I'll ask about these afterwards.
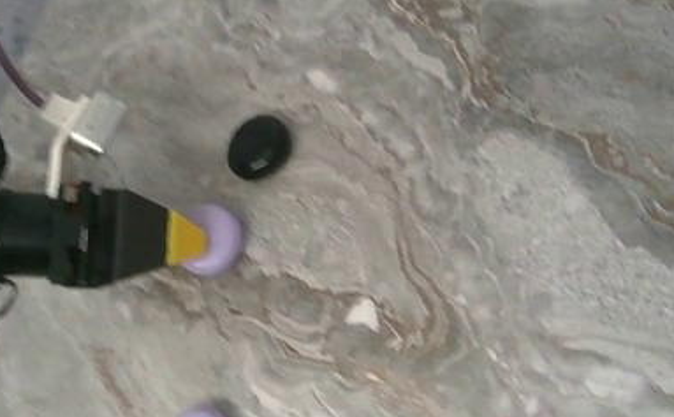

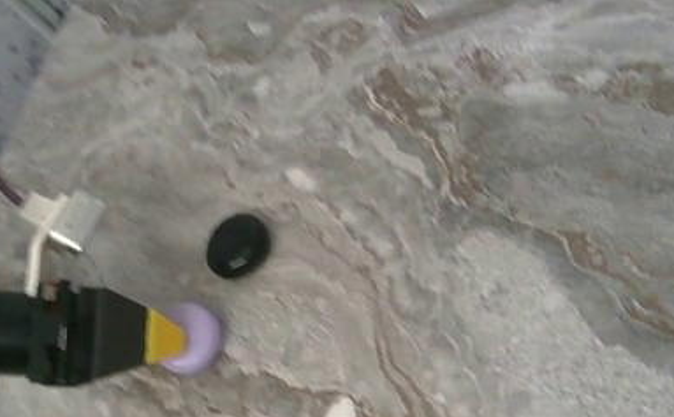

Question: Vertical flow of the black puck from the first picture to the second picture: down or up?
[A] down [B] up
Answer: A

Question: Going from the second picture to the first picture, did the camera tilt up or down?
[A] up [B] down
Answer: B

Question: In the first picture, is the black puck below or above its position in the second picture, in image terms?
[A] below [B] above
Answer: B

